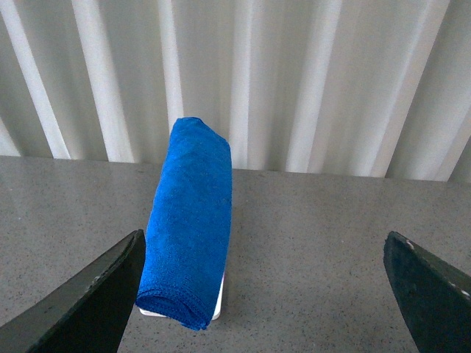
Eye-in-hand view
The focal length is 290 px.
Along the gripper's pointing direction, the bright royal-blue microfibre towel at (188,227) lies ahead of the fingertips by 16.2 centimetres.
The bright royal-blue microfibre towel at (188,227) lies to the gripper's left.
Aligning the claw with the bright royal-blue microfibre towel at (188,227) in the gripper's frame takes 5.7 centimetres left and 12.5 centimetres down.
